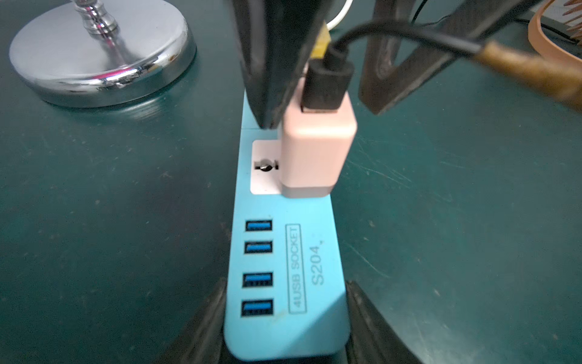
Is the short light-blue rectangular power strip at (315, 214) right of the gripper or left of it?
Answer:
Right for the short light-blue rectangular power strip at (315, 214).
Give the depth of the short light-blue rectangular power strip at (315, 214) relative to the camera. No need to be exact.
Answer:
It's about 9 centimetres away.
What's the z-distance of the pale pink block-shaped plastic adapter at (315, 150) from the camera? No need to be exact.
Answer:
Roughly 8 centimetres.
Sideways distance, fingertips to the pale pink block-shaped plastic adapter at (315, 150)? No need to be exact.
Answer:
1 centimetre right, approximately.
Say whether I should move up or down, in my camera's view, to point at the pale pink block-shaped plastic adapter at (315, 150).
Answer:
Go up.
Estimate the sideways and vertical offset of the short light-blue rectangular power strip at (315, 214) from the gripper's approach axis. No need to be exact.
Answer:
The alignment correction needed for the short light-blue rectangular power strip at (315, 214) in the end effector's frame is 1 centimetre to the right and 3 centimetres up.
